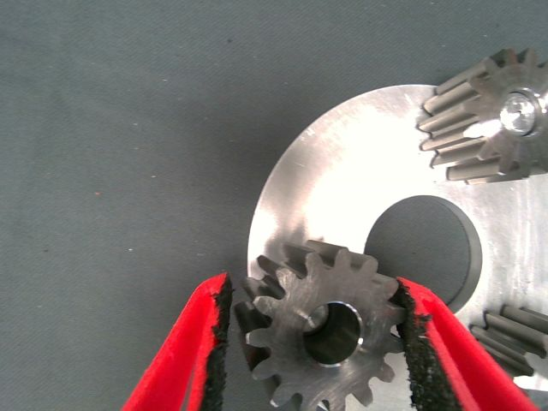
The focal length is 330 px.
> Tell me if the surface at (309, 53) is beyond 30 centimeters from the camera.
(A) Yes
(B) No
B
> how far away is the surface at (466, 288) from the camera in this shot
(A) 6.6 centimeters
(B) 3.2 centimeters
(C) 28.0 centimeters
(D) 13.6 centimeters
D
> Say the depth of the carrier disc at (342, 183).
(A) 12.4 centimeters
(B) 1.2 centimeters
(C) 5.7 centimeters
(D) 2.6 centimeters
A
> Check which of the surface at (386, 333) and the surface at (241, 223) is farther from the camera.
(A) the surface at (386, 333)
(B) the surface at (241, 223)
B
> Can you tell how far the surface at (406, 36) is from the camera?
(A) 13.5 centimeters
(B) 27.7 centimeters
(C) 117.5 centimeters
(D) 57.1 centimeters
A
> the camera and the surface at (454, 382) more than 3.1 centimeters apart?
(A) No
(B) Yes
B
